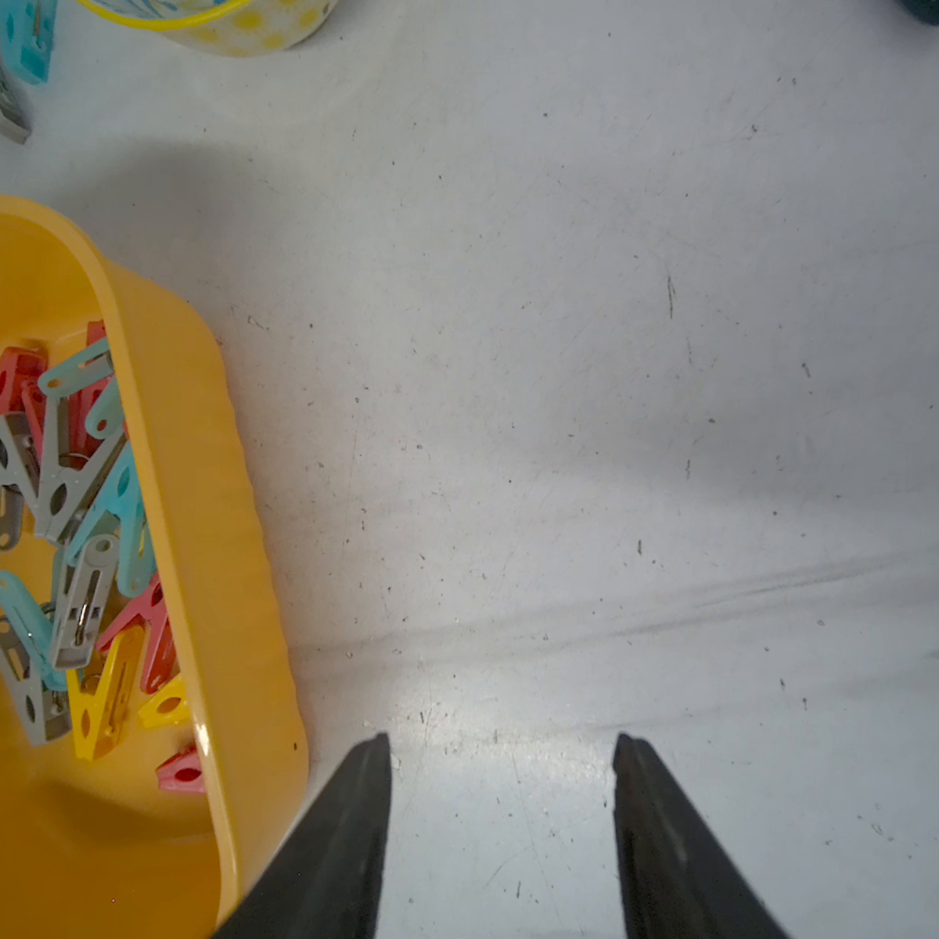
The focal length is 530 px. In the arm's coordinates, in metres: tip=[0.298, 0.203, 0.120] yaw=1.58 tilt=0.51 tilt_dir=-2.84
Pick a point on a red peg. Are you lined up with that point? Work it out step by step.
Red peg: at (179, 774)
Going straight down, the gripper lands at: (553, 620)
Error right in the image ≈ -0.154 m
Error up in the image ≈ -0.065 m
Image right, in the arm's axes = (cos(yaw), sin(yaw)) = (cos(1.58), sin(1.58)) = (-0.009, 1.000)
Image up, in the arm's axes = (-sin(yaw), cos(yaw)) = (-1.000, -0.009)
Move = error right · image right + error up · image up = -0.154 · (-0.009, 1.000) + (-0.065) · (-1.000, -0.009) = (0.066, -0.153) m
New position = tip + move = (0.298, 0.203) + (0.066, -0.153) = (0.364, 0.050) m
Length of the move = √(0.066² + (-0.153)²) = 0.167 m
Lined up (within 0.02 m)? 0.167 ≥ 0.02, so no
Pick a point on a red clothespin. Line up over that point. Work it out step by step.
Red clothespin: at (23, 363)
Going straight down, the gripper lands at: (553, 620)
Error right in the image ≈ -0.230 m
Error up in the image ≈ 0.095 m
Image right, in the arm's axes = (cos(yaw), sin(yaw)) = (cos(1.58), sin(1.58)) = (-0.009, 1.000)
Image up, in the arm's axes = (-sin(yaw), cos(yaw)) = (-1.000, -0.009)
Move = error right · image right + error up · image up = -0.230 · (-0.009, 1.000) + 0.095 · (-1.000, -0.009) = (-0.093, -0.231) m
New position = tip + move = (0.298, 0.203) + (-0.093, -0.231) = (0.205, -0.028) m
Length of the move = √((-0.093)² + (-0.231)²) = 0.249 m
Lined up to begin with (within 0.02 m)? 0.249 ≥ 0.02, so no
